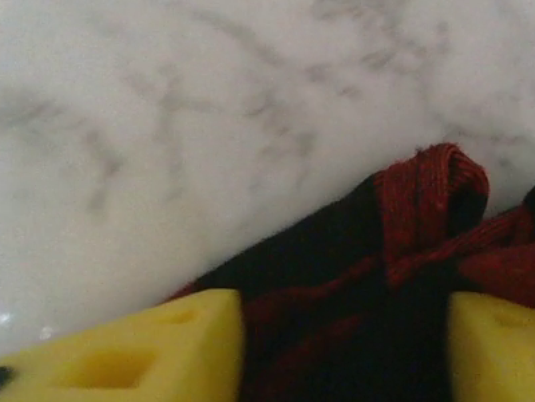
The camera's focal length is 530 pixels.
1. Fingertips to the red-and-black shirt at [355, 346]: how far? I need it in meters. No need to be exact. Number only.
0.01
